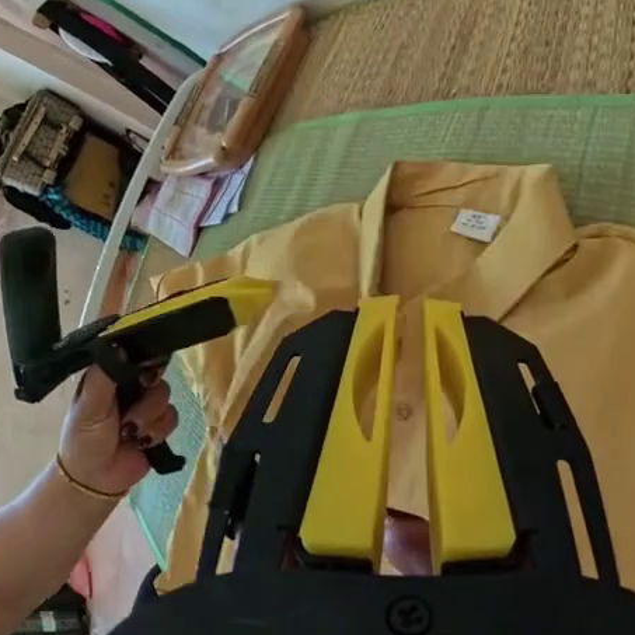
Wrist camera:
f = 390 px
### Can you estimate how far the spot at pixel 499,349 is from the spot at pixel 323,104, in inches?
19 in.

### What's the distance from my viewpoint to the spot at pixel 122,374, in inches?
9 in.

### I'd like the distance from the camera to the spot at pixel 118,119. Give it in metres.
1.63 m.

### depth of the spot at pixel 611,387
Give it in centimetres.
18 cm.

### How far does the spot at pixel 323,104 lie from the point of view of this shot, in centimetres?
48 cm.

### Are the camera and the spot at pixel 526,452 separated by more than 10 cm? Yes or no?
No.

